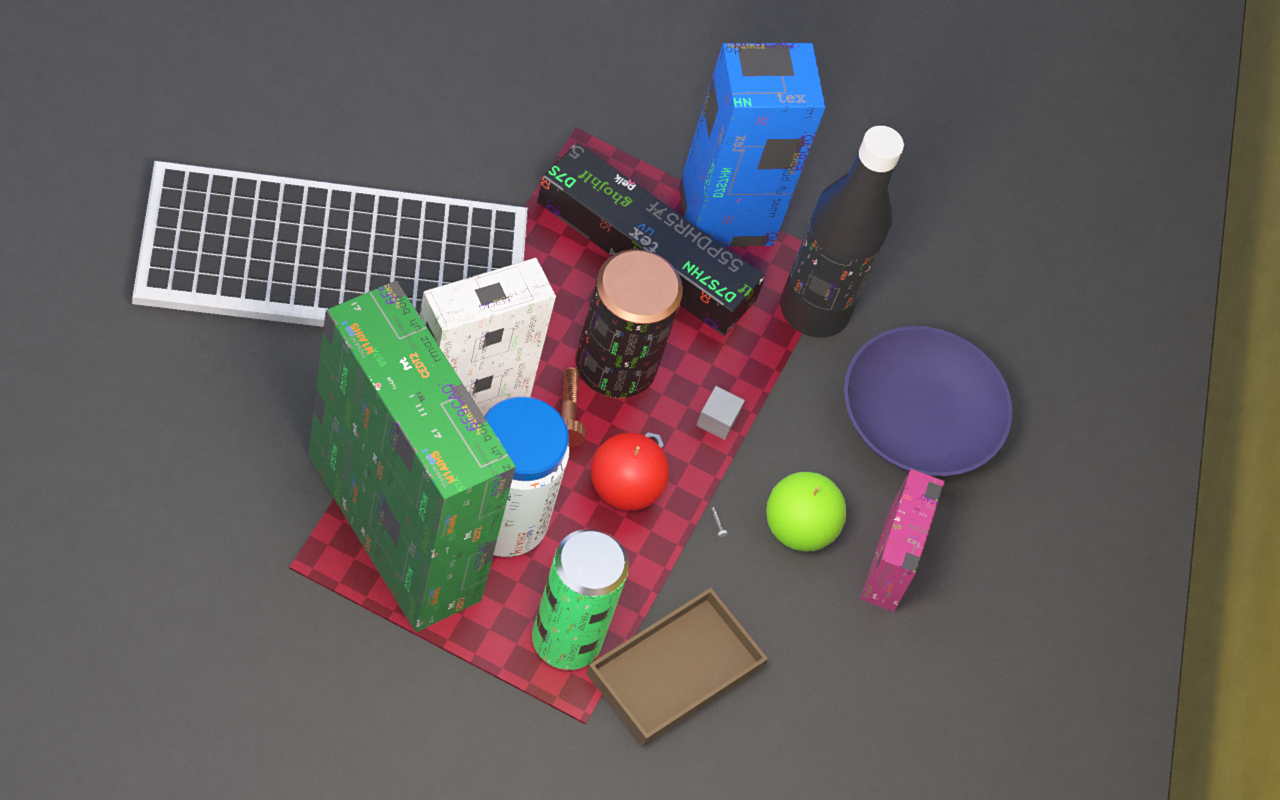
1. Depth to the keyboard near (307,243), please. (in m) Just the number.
2.10
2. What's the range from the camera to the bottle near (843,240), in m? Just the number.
2.04
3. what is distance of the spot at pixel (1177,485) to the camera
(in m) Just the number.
2.15
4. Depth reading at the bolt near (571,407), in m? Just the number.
2.06
